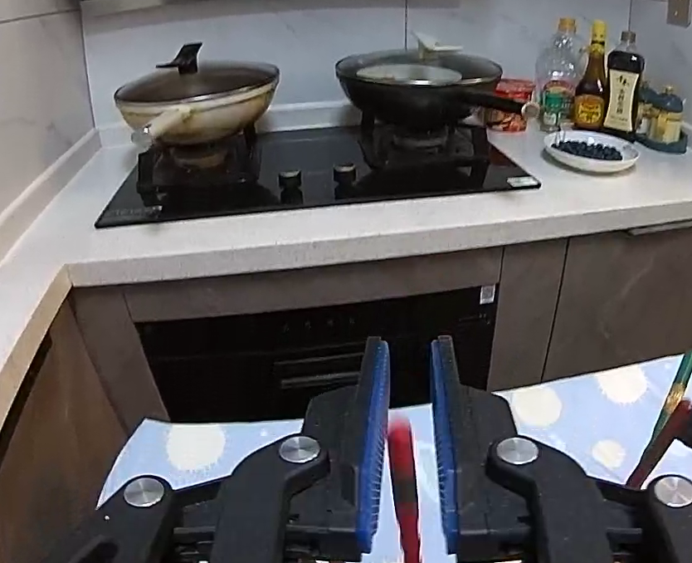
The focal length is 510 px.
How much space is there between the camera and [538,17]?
1.12 meters

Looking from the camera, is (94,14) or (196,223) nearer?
(196,223)

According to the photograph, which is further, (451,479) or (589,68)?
(589,68)

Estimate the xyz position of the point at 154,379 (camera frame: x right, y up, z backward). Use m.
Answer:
(-0.331, -0.173, -0.831)

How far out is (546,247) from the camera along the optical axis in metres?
0.78

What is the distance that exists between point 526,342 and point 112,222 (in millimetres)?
751

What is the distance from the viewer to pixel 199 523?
0.229ft

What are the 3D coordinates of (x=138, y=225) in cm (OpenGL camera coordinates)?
(-33.7, 8.2, -77.4)

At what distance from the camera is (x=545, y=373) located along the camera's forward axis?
948mm

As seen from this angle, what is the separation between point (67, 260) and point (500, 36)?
3.597ft

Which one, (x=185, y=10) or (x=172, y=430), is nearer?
(x=172, y=430)

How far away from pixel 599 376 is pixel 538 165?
1.775 ft

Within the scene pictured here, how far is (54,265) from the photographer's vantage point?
67.3 cm

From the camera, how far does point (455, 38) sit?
1131mm

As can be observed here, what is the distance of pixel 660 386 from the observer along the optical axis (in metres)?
0.49

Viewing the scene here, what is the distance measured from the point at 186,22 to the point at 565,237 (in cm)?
94.2

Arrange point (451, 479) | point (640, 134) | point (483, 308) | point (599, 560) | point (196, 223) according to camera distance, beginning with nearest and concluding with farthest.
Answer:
point (599, 560), point (451, 479), point (196, 223), point (483, 308), point (640, 134)

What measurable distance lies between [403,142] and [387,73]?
0.486 ft

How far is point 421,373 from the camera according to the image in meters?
0.89

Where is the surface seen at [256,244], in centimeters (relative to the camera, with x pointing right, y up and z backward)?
(-12.5, 5.0, -70.8)

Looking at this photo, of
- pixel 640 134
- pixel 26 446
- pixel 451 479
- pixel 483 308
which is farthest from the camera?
pixel 640 134

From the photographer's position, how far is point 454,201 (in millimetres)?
799

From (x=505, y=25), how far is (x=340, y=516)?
51.72 inches
